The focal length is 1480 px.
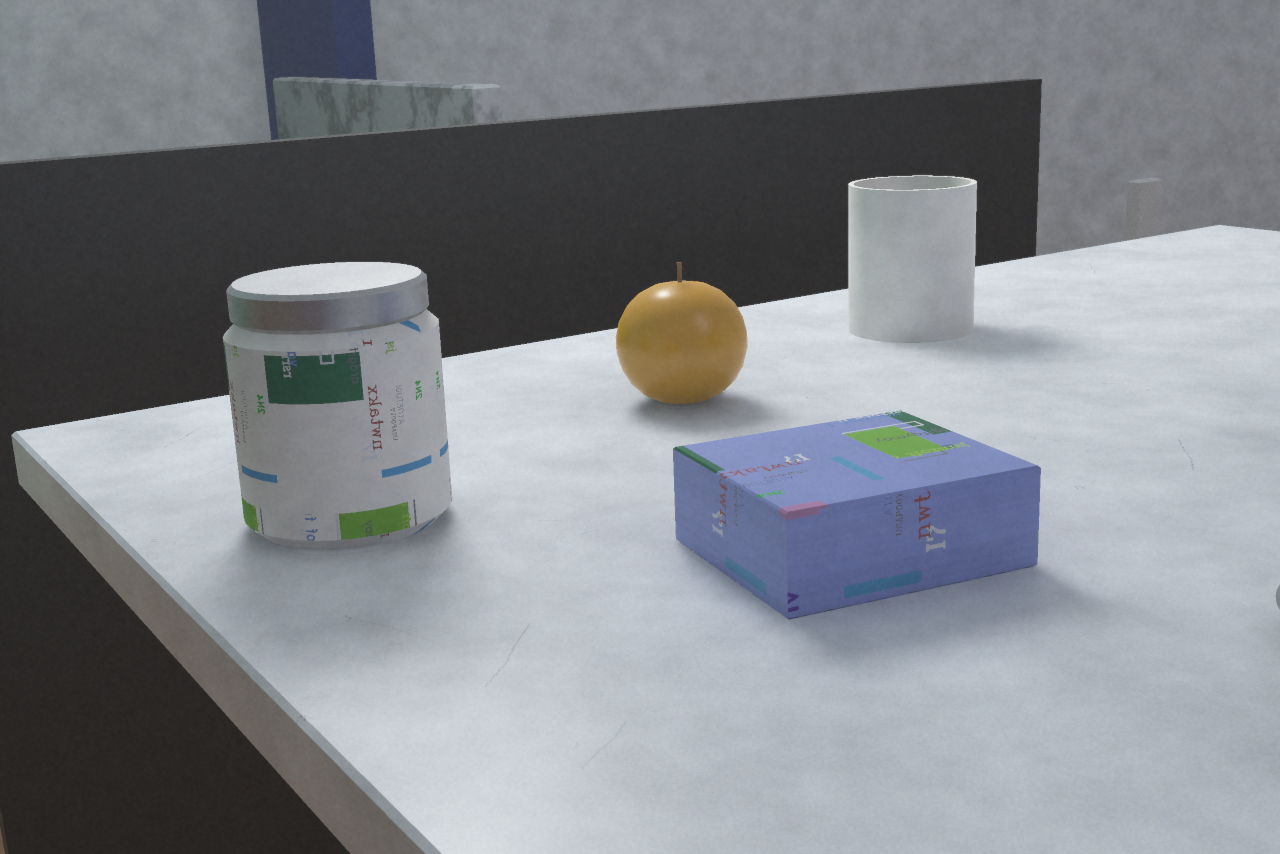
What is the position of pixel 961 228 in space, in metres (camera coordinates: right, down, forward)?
(0.187, -0.116, 0.864)

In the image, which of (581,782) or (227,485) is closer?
(581,782)

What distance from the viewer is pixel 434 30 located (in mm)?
3683

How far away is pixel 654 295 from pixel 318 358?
236 mm

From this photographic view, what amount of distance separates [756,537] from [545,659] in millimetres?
85

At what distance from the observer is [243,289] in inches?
21.91

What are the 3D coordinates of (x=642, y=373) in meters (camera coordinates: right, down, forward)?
(0.001, -0.027, 0.736)

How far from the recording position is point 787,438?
21.96 inches

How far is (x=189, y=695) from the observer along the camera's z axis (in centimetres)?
106.6

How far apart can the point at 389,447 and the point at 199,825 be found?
0.645m

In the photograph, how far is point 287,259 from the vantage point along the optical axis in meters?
1.039

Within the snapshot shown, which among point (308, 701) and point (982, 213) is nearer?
point (308, 701)

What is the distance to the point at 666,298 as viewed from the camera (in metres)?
0.733

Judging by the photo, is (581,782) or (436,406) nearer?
(581,782)

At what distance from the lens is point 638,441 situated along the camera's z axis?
2.284 feet

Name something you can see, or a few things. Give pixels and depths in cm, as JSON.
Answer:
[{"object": "mug", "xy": [911, 258], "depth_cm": 86.1}, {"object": "jar", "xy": [337, 404], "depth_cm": 54.8}]

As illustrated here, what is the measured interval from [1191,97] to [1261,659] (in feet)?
13.347

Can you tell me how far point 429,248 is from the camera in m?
1.098
